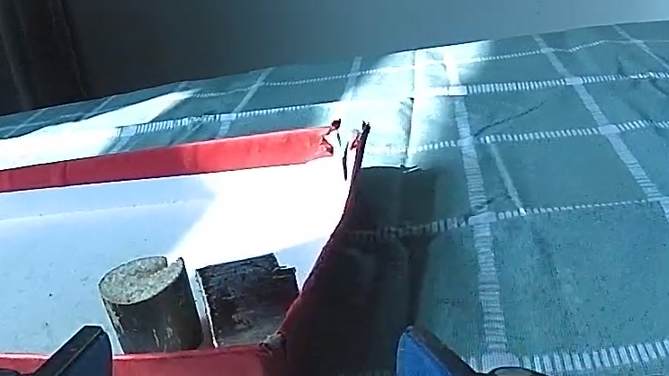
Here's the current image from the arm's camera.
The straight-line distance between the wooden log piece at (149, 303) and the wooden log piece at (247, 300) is 3.6 cm.
